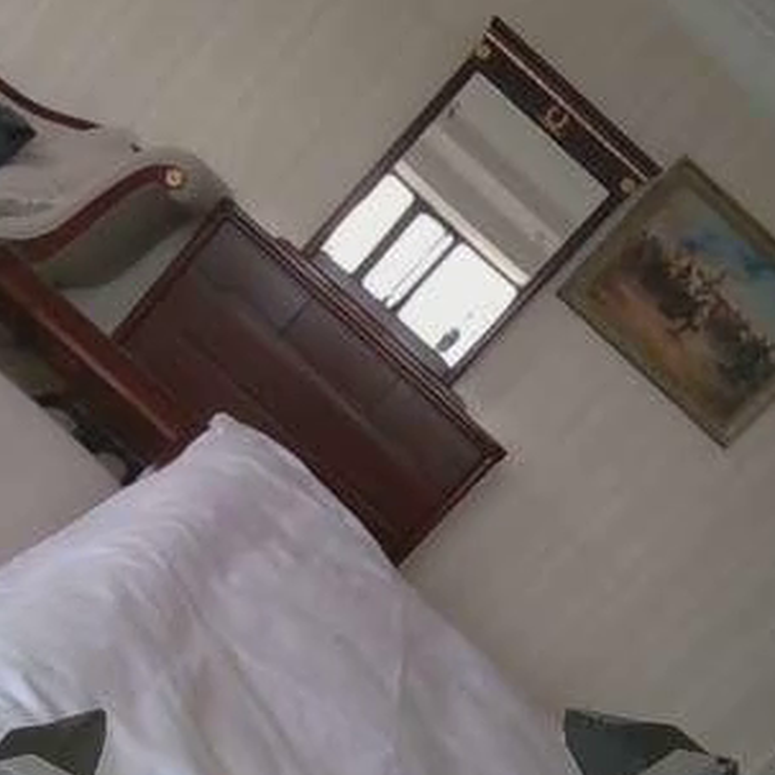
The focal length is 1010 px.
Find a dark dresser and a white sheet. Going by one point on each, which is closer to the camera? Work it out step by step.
Dark dresser: at (246, 333), depth ≈ 309.1 cm
White sheet: at (264, 663), depth ≈ 87.7 cm
Compare the depths: 87.7 < 309.1
Closer: white sheet
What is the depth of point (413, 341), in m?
3.482
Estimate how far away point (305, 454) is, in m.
3.143
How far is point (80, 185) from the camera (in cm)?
299.1
